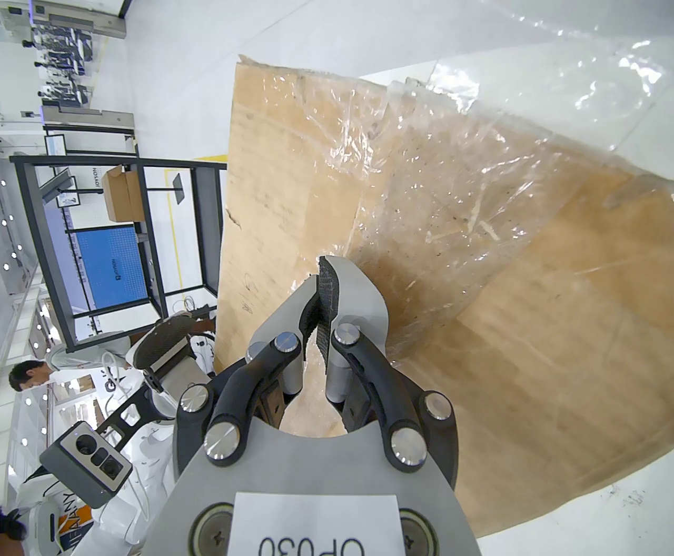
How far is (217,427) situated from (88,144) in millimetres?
4373

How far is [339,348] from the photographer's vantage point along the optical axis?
81mm

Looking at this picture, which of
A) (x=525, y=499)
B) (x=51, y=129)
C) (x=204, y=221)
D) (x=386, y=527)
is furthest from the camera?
(x=51, y=129)

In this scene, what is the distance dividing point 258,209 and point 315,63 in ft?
3.919

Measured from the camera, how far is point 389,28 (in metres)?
0.776

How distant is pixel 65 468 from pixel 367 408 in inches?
10.36

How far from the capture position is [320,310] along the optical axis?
0.110 meters

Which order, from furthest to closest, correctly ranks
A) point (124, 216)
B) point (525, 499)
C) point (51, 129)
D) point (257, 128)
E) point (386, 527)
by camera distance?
point (51, 129) > point (124, 216) > point (257, 128) > point (525, 499) > point (386, 527)

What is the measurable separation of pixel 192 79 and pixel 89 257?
2476 millimetres

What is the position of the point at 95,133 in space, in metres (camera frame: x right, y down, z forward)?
(-2.804, -1.652, 2.960)

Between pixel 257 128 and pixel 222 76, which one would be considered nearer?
pixel 257 128

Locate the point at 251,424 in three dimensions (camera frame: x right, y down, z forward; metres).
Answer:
(-0.018, 0.038, 0.061)

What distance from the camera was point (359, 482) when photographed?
0.166 feet

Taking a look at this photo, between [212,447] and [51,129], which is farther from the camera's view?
[51,129]

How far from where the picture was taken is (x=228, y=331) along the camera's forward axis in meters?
0.234

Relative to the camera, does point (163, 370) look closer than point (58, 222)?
Yes

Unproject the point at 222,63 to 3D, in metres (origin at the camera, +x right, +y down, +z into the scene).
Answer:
(-0.621, -1.259, 1.509)

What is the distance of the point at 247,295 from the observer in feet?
0.623

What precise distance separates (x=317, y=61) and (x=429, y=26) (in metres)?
0.493

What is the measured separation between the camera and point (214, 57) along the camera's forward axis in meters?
1.561

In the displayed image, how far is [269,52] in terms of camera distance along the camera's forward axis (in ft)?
3.949

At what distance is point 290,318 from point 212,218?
1.355 meters

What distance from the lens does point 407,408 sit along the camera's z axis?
6.3cm
